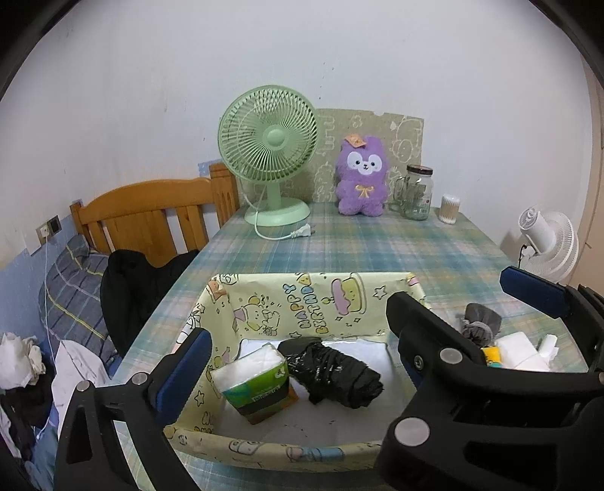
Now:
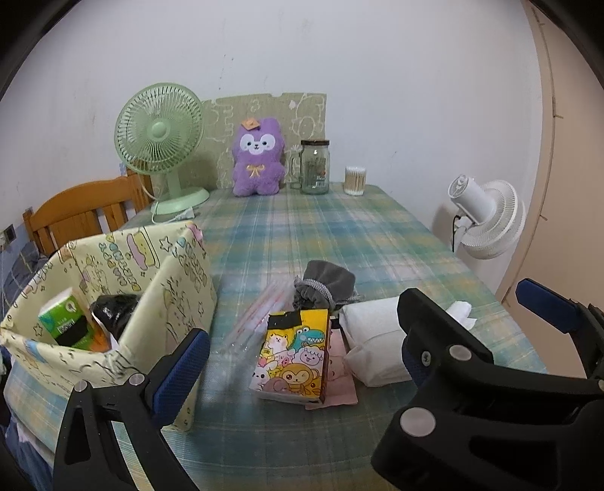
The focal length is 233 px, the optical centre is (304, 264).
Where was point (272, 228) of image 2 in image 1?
[402, 258]
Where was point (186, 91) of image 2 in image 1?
[303, 99]
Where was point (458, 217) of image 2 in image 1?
[524, 247]
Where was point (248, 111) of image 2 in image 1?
[350, 126]
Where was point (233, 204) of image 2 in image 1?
[344, 224]
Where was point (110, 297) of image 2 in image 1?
[300, 345]
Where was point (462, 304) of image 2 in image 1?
[552, 337]
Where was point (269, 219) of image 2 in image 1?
[393, 247]
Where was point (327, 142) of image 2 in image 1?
[431, 172]
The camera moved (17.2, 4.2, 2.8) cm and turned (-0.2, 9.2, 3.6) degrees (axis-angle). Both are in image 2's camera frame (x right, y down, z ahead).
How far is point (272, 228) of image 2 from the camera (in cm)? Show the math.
In image 1: (402, 258)
Lens distortion: too large to triangulate
Depth by eye ≈ 40.7 cm
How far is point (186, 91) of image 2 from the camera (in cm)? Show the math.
In image 1: (303, 99)
Lens distortion: too large to triangulate
Depth by eye ≈ 35.3 cm
